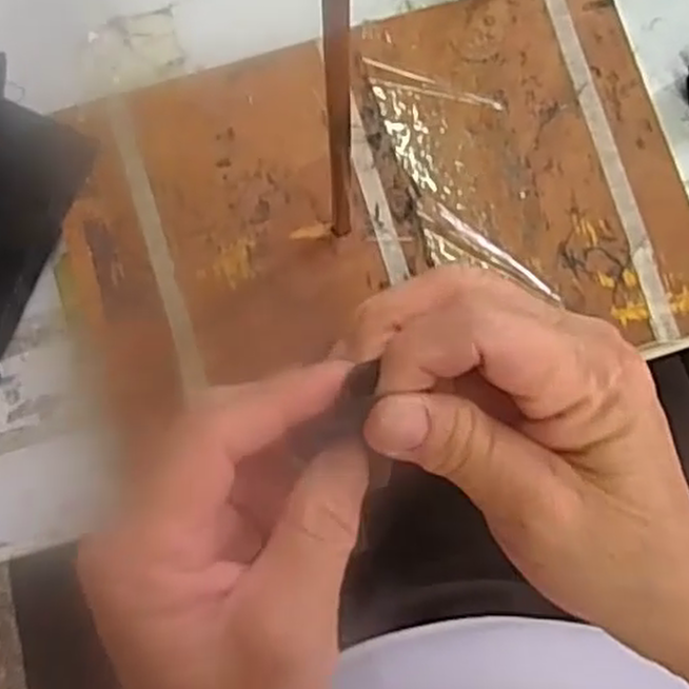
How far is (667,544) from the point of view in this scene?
213 mm

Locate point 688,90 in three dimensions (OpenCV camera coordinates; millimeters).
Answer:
(161, -122, 368)

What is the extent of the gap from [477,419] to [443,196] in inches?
6.54

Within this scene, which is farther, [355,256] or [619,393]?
[355,256]

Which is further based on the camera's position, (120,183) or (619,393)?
(120,183)

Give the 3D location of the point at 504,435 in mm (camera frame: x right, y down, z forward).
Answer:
(41, 22, 215)

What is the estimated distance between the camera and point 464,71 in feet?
1.17

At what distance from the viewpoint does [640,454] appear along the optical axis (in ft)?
0.68

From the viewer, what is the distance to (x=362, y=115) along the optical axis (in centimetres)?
35.3

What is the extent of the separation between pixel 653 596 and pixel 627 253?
0.18m

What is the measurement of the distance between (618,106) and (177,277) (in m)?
0.21

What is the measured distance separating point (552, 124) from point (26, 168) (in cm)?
24.0

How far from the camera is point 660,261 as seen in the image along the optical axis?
1.173 ft

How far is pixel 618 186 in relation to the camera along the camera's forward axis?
1.168ft

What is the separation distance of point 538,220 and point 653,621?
0.18m

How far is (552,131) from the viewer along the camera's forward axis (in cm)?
35.7

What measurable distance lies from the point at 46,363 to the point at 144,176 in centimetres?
9.6

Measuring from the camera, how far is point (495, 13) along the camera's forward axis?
0.36 metres

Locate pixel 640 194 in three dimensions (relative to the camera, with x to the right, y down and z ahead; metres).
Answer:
(0.132, -0.070, 0.358)

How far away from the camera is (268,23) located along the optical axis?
364 millimetres
